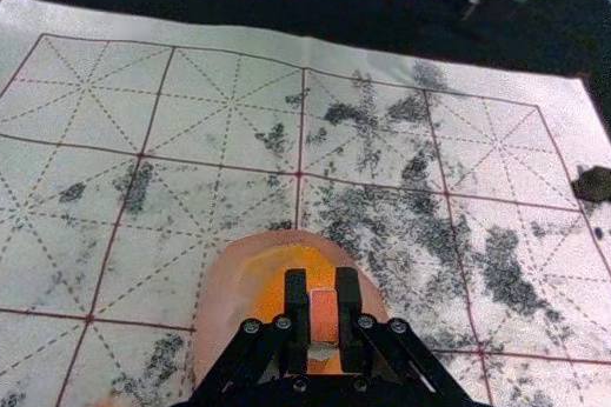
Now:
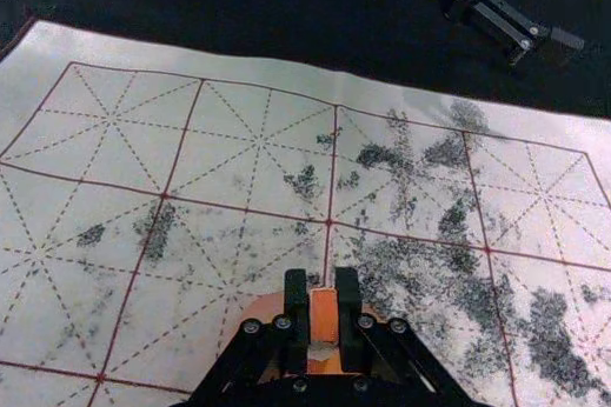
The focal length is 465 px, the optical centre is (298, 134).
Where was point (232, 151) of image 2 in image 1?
[205, 112]
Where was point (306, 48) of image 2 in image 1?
[274, 16]
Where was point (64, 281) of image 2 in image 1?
[48, 235]
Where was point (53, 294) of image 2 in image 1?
[39, 246]
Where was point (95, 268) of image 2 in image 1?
[78, 222]
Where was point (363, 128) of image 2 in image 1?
[329, 89]
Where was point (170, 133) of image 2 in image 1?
[144, 98]
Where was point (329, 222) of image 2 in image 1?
[299, 174]
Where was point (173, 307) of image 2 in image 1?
[155, 254]
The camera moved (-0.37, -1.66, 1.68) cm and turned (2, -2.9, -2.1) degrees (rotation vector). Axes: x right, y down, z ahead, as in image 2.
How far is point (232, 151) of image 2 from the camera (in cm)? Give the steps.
In image 1: (205, 112)
Lens distortion: small
Without the rotation = (205, 112) rotated by (-2, 2.9, 2.1) degrees = (230, 125)
Parallax in y = 125 - 151 = -26 px
Pixels from centre = 125 - 134 = -9 px
Depth = (focal length * move down - pixels from centre * move ahead) / parallax = (465 * (-1.66) - (-9) * 1.68) / (-26) = (-771.9 - (-15.12)) / (-26) = -756.78 / (-26) = 29.1 cm
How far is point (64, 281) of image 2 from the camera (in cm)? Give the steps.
In image 1: (48, 235)
Lens distortion: small
Without the rotation = (48, 235) rotated by (-2, 2.9, 2.1) degrees = (72, 241)
Parallax in y = 241 - 281 = -40 px
Pixels from centre = 241 - 134 = 107 px
Depth = (focal length * move down - pixels from centre * move ahead) / parallax = (465 * (-1.66) - 107 * 1.68) / (-40) = (-771.9 - 179.76) / (-40) = -951.66 / (-40) = 23.8 cm
